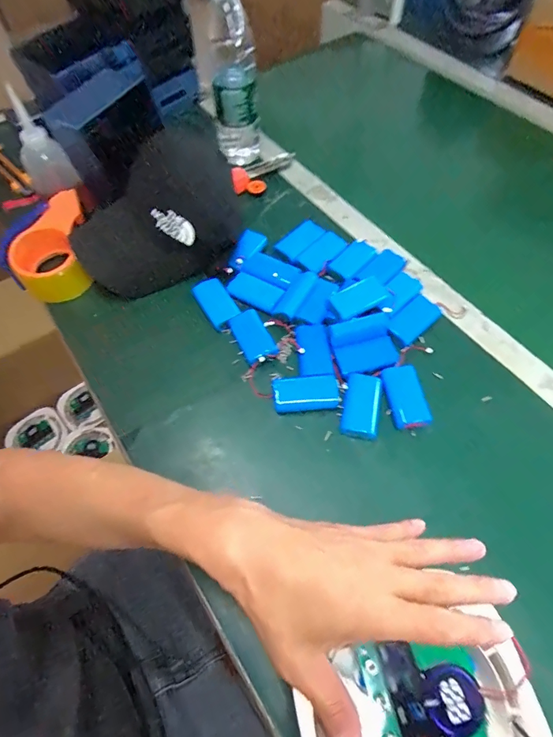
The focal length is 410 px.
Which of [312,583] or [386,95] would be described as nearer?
[312,583]

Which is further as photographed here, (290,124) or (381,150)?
(381,150)

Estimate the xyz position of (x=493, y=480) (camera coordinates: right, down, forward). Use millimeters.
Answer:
(221, 114, 417)

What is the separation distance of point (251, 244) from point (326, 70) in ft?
1.044

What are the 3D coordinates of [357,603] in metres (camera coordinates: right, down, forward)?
(0.044, 0.128, 0.222)

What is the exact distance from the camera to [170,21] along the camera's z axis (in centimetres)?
54.2

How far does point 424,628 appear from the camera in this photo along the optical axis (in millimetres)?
221

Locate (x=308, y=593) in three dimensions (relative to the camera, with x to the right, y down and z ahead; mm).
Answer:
(17, 122, 222)

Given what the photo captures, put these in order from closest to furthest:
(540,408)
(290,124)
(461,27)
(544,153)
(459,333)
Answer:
(540,408)
(459,333)
(290,124)
(544,153)
(461,27)

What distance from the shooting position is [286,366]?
1.529 ft

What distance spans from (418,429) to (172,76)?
64.7 cm

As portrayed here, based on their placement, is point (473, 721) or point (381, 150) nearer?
point (473, 721)

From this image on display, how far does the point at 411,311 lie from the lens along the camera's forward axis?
488mm

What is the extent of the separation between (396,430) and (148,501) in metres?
0.264

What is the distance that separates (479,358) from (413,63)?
54.3cm

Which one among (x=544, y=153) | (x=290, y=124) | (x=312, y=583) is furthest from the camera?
(x=544, y=153)

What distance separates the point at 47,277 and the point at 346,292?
35.6 centimetres

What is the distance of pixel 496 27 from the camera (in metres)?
0.811

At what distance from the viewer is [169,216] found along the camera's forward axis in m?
0.463

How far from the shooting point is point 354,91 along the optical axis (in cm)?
67.1

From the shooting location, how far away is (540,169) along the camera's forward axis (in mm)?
740

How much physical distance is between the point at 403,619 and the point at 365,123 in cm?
76.5

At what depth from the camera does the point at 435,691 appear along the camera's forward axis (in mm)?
245
